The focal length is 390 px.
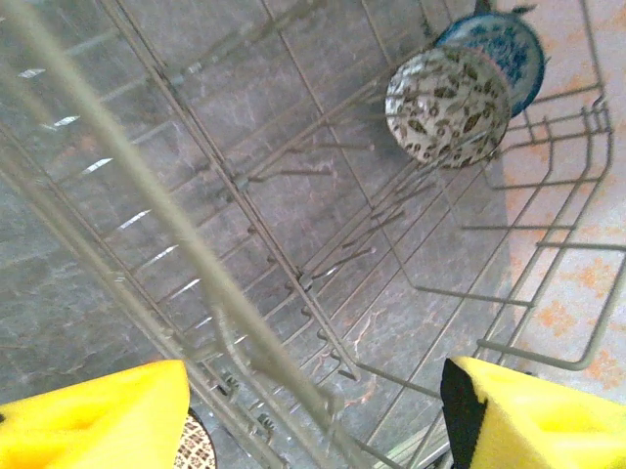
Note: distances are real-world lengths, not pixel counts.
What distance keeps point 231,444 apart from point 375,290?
0.21 meters

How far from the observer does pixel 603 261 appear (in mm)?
558

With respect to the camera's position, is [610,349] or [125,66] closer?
[125,66]

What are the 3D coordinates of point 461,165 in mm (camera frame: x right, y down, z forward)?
(161, -74, 403)

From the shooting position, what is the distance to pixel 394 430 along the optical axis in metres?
0.45

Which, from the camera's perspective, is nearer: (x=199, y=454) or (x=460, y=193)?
(x=199, y=454)

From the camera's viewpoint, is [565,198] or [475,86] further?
[565,198]

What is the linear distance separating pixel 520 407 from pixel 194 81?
317 mm

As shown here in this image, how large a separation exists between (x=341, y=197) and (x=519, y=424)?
348 millimetres

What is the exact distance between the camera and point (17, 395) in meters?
0.24

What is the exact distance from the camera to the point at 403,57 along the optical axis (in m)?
0.46

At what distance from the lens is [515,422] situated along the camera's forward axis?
0.203 feet

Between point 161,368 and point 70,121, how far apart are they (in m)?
0.24

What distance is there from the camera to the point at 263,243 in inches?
13.75

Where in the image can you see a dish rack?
(196, 234)

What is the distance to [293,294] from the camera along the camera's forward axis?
36.7 centimetres

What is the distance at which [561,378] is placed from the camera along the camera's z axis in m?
0.63

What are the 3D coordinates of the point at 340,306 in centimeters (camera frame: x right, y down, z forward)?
(3.4, 7.3, 39.8)
